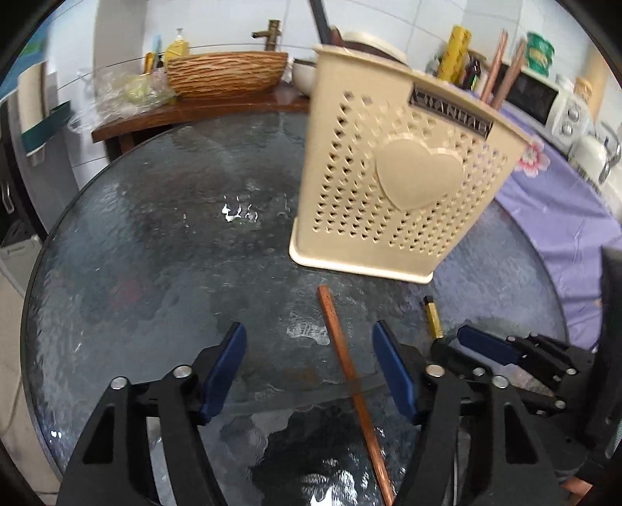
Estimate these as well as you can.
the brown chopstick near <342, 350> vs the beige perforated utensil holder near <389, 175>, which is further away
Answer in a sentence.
The brown chopstick is farther.
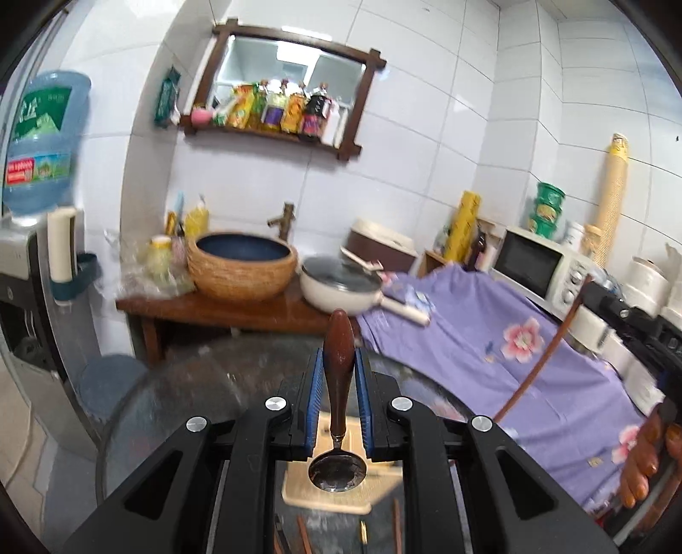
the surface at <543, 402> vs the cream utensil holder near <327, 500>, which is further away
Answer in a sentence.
The surface at <543, 402> is farther.
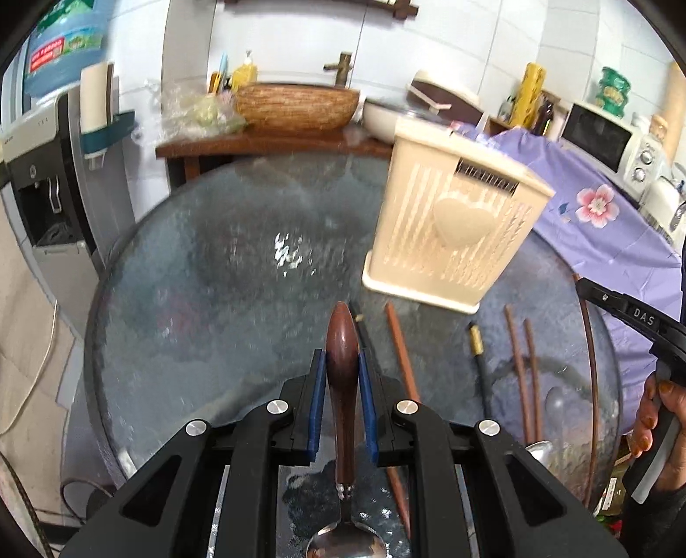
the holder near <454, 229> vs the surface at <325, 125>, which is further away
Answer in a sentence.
The surface at <325, 125> is farther.
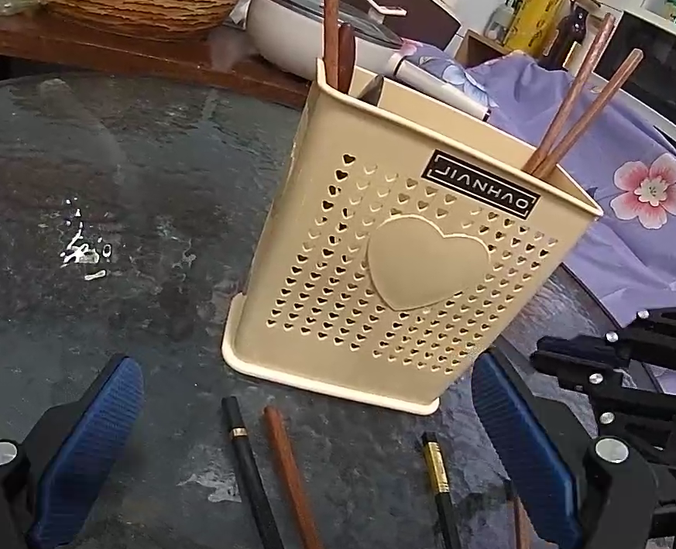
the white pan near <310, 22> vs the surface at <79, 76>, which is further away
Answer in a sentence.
The white pan near <310, 22> is farther.
